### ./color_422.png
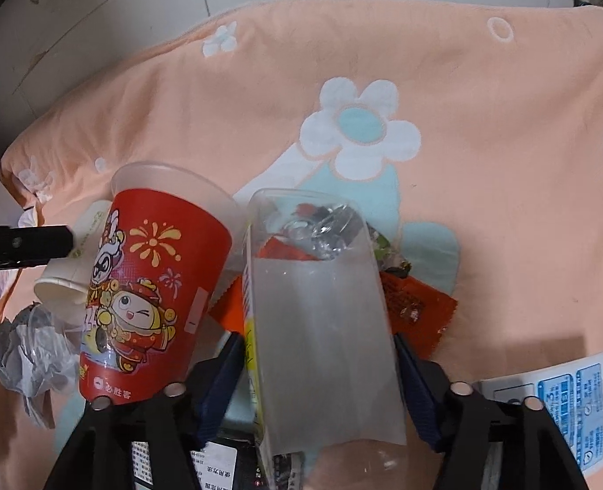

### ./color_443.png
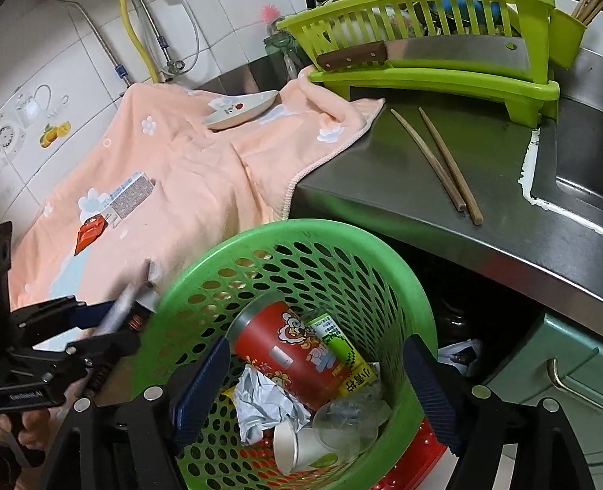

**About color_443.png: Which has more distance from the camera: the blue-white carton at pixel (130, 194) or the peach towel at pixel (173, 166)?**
the peach towel

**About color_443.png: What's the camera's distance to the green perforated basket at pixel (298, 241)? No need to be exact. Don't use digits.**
eleven inches

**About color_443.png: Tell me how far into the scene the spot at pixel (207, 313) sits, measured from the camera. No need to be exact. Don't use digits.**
twelve inches

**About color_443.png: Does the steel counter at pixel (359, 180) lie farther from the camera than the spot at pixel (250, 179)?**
no

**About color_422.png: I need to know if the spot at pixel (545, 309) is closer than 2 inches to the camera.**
no

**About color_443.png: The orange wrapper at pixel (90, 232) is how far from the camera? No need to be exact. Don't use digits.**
seventeen inches

